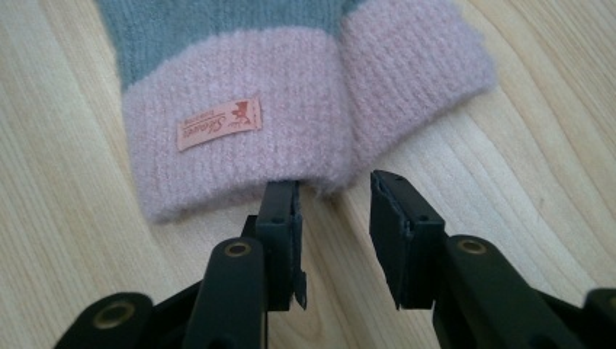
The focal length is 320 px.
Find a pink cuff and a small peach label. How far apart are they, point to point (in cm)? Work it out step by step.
Pink cuff: at (240, 131), depth ≈ 11.0 cm
Small peach label: at (220, 125), depth ≈ 11.2 cm
Gap in the image plane ≈ 0.8 cm
Depth gap = 11.2 − 11.0 = 0.2 cm
Straight-line distance = √(gap in the image plane² + depth gap²) = √(0.8² + 0.2²) = 0.8 cm
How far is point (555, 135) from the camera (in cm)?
12.8
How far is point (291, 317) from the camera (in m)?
0.12
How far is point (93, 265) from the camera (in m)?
0.12
